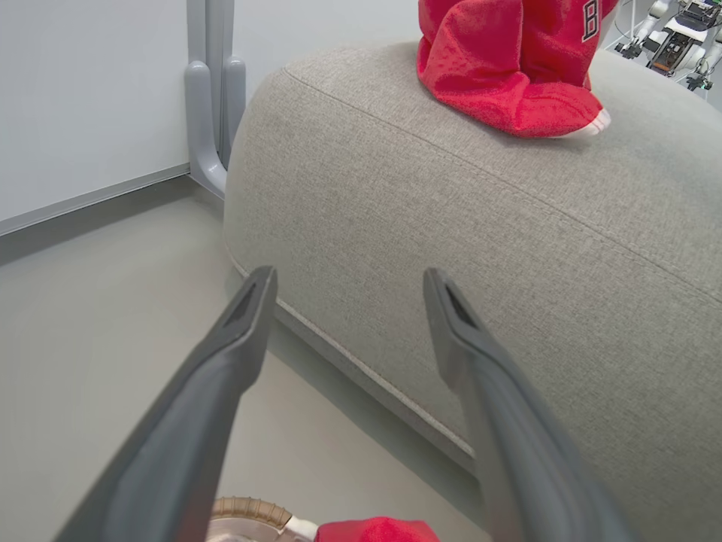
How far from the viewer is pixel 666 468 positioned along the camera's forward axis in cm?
23.8

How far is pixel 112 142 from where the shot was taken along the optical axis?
1.520 feet

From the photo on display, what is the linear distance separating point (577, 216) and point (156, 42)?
514 millimetres

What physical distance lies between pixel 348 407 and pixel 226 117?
48.6cm

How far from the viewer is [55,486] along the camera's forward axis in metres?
0.31

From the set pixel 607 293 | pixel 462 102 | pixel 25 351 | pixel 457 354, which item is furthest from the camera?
pixel 25 351

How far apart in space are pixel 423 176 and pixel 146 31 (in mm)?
418

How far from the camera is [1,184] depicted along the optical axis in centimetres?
38.1

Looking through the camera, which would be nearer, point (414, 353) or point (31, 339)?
point (414, 353)

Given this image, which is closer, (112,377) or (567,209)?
(567,209)

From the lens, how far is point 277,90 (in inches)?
12.10

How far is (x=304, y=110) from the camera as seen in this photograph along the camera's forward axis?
0.29 metres

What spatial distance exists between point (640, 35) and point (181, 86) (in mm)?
2460

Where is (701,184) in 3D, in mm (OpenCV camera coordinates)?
(239, -61, 259)

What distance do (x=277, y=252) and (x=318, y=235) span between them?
6.2 cm

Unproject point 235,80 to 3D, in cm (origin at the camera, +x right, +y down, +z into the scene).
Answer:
(-19.9, -30.3, 56.0)

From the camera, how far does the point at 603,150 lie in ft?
0.86

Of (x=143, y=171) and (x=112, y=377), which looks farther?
(x=143, y=171)

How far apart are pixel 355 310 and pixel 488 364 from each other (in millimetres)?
251

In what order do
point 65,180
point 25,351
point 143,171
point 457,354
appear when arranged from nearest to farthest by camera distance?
point 457,354 < point 25,351 < point 65,180 < point 143,171

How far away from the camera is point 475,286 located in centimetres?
25.3

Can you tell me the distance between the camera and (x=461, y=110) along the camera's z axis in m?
0.27

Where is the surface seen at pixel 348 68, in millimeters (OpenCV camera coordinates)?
(-10, -170, 300)
